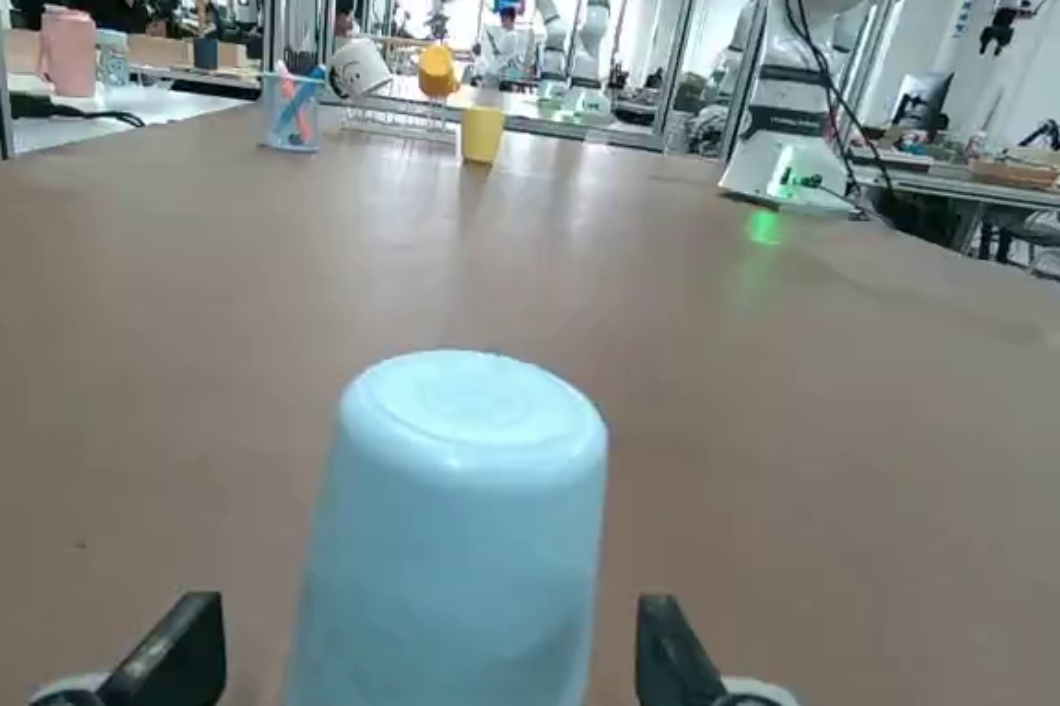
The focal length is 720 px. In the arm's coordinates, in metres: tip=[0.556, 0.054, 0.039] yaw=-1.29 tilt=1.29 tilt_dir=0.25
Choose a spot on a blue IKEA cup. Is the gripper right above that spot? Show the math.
Blue IKEA cup: pixel (448, 566)
Where the gripper would land: (435, 605)
Error right in the picture ≈ 0.002 m
Error up in the picture ≈ -0.016 m, ignoring height (the point only appears above the landing spot because of the viewpoint)
Picture right, in the arm's axes = (cos(yaw), sin(yaw)) = (cos(-1.29), sin(-1.29)) = (0.277, -0.961)
Picture up, in the arm's axes = (-sin(yaw), cos(yaw)) = (0.961, 0.277)
Move = error right × picture right + error up × picture up = 0.002 × (0.277, -0.961) + (-0.016) × (0.961, 0.277) = (-0.015, -0.006) m
New position = tip + move = (0.556, 0.054) + (-0.015, -0.006) = (0.541, 0.048) m
Length of the move = √((-0.015)² + (-0.006)²) = 0.016 m
Lined up (within 0.02 m)? 0.016 < 0.02, so yes
